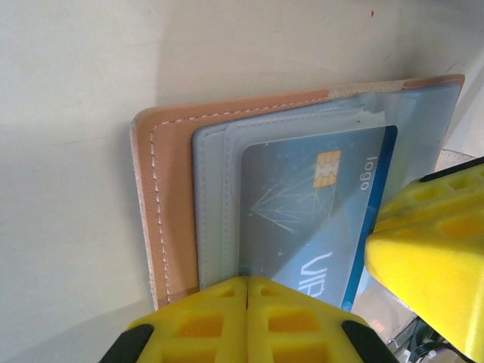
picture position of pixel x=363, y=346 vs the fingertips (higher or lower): Lower
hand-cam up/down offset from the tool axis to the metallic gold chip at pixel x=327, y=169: Up: 0.035 meters
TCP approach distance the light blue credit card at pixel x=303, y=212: 0.012 meters
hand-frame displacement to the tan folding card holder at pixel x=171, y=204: Left: 0.018 meters / up: 0.037 meters / back: 0.009 meters
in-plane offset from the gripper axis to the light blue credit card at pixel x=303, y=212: Right: 0.018 meters / up: 0.021 meters
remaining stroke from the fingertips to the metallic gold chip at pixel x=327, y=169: 0.017 meters
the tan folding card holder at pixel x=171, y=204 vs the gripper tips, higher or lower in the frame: Higher
